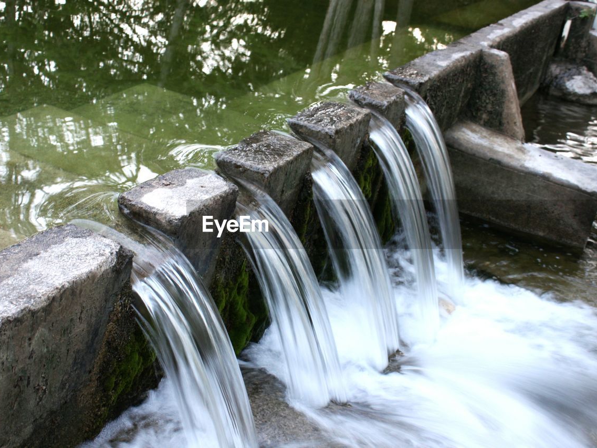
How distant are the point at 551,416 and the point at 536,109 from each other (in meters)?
5.70

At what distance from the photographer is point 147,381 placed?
2900mm

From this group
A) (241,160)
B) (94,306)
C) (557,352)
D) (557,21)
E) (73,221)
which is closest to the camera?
(94,306)

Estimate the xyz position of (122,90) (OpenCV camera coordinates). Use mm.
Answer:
(-1294, -978, 4520)

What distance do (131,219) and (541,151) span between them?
4140 millimetres

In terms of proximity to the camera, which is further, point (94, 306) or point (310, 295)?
point (310, 295)

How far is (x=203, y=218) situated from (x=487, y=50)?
415 cm

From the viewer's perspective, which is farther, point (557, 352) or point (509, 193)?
point (509, 193)

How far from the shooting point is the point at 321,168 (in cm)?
369

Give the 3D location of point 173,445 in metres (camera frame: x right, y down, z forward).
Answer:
(-0.54, 0.95, 2.66)

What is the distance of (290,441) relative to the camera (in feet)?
9.27

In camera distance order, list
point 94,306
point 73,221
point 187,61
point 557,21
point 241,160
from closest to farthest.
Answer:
point 94,306 < point 73,221 < point 241,160 < point 187,61 < point 557,21

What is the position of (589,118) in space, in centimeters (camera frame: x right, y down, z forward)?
(382, -139, 820)

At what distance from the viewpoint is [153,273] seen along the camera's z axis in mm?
2488

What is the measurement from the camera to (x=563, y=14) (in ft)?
27.7

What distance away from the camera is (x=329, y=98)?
4931mm

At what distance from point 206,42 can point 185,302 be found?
387 cm

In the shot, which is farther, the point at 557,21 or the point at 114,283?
the point at 557,21

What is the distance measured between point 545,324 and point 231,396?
2.62 metres

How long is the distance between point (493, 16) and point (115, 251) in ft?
26.3

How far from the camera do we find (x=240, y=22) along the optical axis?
6.65m

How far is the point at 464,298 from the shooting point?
4.68 metres

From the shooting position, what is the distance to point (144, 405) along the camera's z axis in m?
2.86
